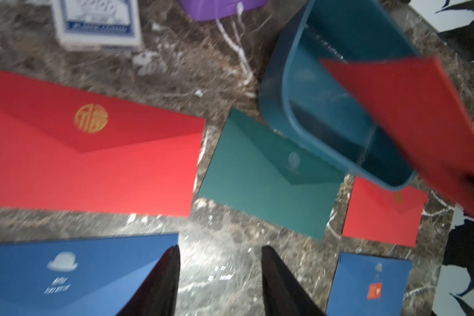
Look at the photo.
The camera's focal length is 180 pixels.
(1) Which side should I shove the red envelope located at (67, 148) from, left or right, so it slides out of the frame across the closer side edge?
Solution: right
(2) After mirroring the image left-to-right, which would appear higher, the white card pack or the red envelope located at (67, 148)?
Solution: the white card pack
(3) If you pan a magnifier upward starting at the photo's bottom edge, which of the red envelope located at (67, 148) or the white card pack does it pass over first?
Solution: the red envelope
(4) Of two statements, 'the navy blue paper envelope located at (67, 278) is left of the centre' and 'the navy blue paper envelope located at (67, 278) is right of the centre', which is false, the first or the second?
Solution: the second
